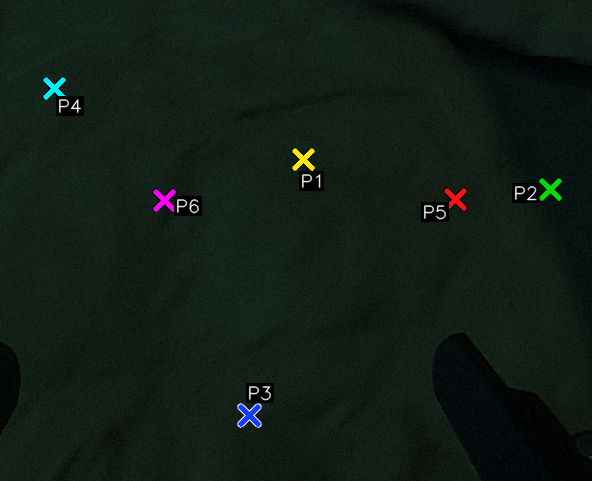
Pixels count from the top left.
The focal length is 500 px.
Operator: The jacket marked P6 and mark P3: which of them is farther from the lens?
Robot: The jacket marked P6
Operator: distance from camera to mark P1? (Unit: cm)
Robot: 22.3 cm
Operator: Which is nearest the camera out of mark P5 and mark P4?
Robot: Mark P5
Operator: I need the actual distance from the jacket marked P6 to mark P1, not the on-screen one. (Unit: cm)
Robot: 6.6 cm
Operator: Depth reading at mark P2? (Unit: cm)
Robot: 23.8 cm
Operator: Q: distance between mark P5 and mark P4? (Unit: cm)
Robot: 24.4 cm
